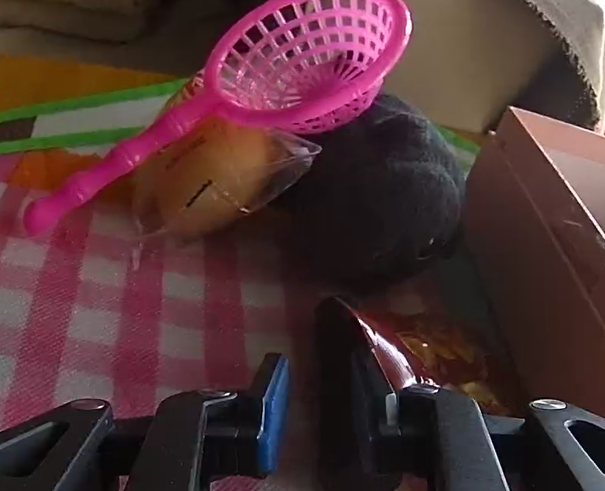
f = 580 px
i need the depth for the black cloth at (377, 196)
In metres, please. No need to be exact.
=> Maybe 0.20 m.
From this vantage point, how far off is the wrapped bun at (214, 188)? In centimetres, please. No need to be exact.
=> Its depth is about 20 cm.
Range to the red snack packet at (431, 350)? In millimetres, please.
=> About 193 mm.
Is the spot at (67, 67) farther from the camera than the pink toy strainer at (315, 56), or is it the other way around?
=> That's the spot at (67, 67).
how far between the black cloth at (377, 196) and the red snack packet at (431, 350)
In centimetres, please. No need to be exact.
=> About 6 cm, straight-line.
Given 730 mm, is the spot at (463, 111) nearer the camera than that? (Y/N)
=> Y
